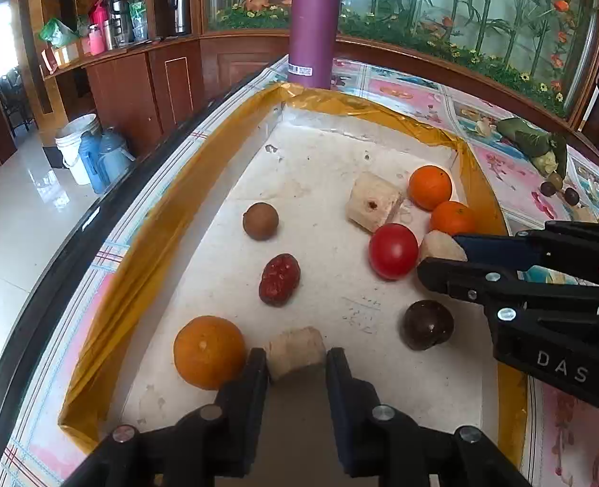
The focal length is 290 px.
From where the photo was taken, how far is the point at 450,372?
129mm

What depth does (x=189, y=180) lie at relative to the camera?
0.150 meters

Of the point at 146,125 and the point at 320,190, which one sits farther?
the point at 146,125

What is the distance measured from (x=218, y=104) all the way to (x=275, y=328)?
27.9 centimetres

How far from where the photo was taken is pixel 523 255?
121 mm

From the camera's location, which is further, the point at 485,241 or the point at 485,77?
the point at 485,77

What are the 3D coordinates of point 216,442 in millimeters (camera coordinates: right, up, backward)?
(-22, -50, -60)

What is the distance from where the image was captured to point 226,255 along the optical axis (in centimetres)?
16.8

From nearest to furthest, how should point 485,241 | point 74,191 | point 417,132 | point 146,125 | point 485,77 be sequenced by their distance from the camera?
1. point 485,241
2. point 417,132
3. point 485,77
4. point 146,125
5. point 74,191

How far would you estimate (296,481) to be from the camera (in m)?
0.092

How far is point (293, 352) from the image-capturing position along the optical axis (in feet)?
0.350

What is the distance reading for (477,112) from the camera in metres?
0.401

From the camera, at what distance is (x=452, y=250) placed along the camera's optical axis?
14.7 centimetres

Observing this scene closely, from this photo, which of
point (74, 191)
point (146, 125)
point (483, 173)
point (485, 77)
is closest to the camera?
point (483, 173)

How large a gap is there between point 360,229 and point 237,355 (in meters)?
0.117

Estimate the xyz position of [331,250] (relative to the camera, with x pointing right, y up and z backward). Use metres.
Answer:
(0.019, -0.004, -0.178)

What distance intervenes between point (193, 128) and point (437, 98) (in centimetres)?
38.6

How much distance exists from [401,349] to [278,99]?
8.84 inches

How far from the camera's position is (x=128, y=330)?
10.6 centimetres

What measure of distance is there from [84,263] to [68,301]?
0.097 feet

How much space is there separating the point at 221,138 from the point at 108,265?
11.0 centimetres

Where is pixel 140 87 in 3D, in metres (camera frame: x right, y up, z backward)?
(-0.722, 0.752, -1.072)

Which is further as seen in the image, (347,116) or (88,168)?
(88,168)
